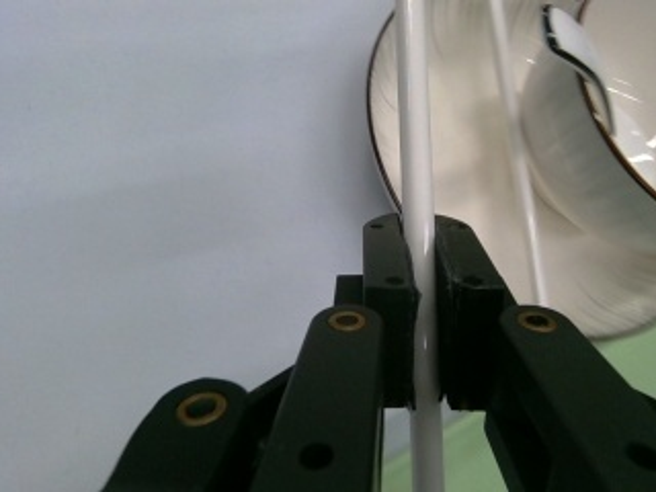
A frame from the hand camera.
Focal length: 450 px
Check whether the distance from the camera to the white chopstick at x=417, y=206 exceeds 7.2 cm. yes
Find the depth of the spot at pixel x=581, y=322. In centimetres, please. Tell me briefly. Somewhere near 17.3 cm.
Farther one, the spot at pixel x=318, y=285 or the spot at pixel x=534, y=353? Answer in a sentence. I think the spot at pixel x=318, y=285.
